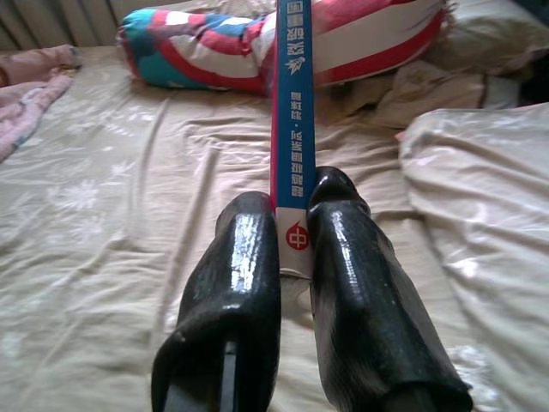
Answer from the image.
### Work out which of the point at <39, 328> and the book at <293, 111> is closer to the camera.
Should be the book at <293, 111>.

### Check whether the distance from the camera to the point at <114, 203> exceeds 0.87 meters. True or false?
false

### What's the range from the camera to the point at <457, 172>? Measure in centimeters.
The point at <457, 172> sits about 49.9 centimeters away.

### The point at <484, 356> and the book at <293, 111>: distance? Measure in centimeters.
That's roughly 40.2 centimeters.

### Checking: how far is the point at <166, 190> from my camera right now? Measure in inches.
26.3 inches from the camera.

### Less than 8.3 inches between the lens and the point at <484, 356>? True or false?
false

